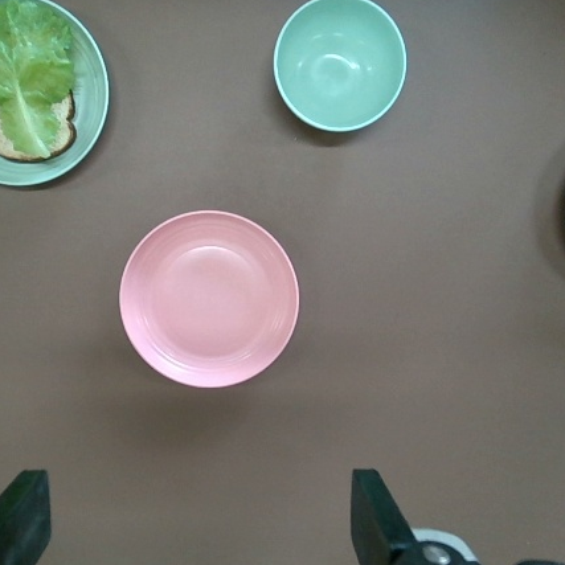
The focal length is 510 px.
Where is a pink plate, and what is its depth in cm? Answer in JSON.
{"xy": [208, 299], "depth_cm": 59.2}
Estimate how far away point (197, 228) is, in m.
0.574
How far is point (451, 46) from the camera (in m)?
0.564
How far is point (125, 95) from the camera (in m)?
0.569
